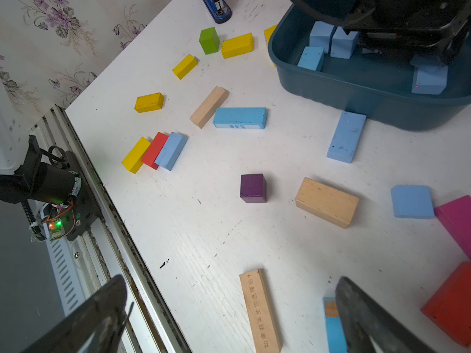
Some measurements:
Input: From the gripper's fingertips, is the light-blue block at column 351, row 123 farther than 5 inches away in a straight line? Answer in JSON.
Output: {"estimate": true}
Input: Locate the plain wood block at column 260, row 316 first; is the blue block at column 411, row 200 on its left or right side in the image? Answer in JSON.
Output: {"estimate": "right"}
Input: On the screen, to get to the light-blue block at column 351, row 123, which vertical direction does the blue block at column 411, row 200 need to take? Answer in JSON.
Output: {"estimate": "up"}
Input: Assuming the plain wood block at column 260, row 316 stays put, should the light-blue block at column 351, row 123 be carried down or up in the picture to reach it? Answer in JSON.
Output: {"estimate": "down"}
